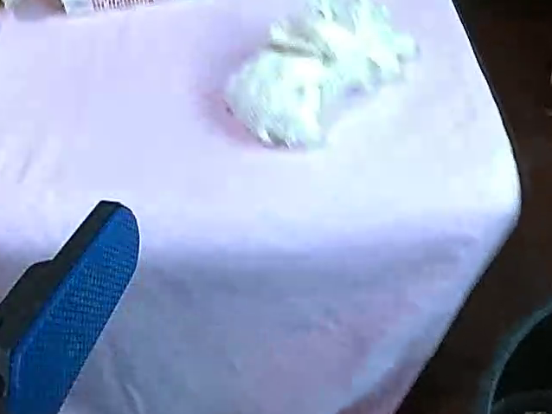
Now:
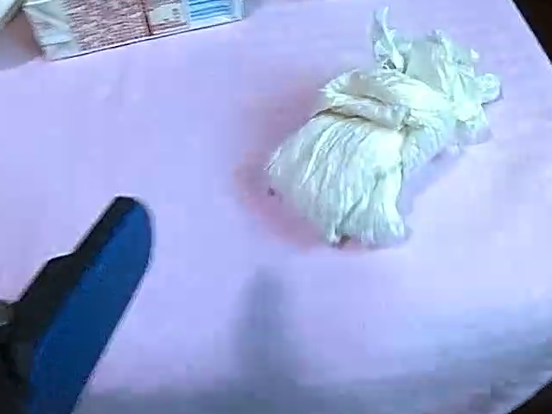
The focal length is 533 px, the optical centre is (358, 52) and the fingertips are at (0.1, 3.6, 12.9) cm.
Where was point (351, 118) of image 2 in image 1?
[285, 50]
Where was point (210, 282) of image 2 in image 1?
[171, 178]
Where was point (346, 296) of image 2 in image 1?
[271, 183]
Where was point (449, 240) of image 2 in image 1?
[356, 149]
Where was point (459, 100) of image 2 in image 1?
[372, 43]
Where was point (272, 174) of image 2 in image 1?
[228, 96]
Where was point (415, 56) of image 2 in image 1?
[343, 13]
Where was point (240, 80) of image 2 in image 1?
[216, 34]
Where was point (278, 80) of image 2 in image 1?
[245, 34]
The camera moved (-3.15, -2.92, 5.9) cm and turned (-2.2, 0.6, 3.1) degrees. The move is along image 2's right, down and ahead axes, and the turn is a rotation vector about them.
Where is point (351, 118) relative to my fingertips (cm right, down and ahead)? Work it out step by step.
Match in image 1: (285, 50)
Lens distortion: small
Without the rotation = (285, 50) rotated by (2.2, -0.6, -3.1) degrees = (279, 34)
Disparity in y = 34 - 118 = -84 px
Pixels from centre = 34 - 52 = -18 px
Depth = (focal length · move down - pixels from centre · move ahead) / disparity = (533 · (-2.92) - (-18) · 5.9) / (-84) = (-1556.36 - (-106.2)) / (-84) = -1450.16 / (-84) = 17.3 cm
Right of the camera = (x - centre x) · depth / focal length = (351 - 358) · 17.3 / 533 = -0.2 cm
Down from the camera = (y - centre y) · depth / focal length = (118 - 52) · 17.3 / 533 = 2.1 cm
From the fingertips = (right, down, depth) - fingertips = (-0.2, 2.1, 17.3) - (0.1, 3.6, 12.9) = (-0.3, -1.5, 4.4) cm
Between the fingers? no
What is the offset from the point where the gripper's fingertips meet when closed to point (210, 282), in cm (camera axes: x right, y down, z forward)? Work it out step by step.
Match in image 1: (171, 178)
Lens distortion: too large to triangulate
Estimated depth ≈ 16.1 cm
Right of the camera ≈ -4.9 cm
Down from the camera ≈ 7.7 cm
From the fingertips = (right, down, depth) - fingertips = (-4.9, 7.7, 16.1) - (0.1, 3.6, 12.9) = (-5.0, 4.1, 3.2) cm
Between the fingers? no
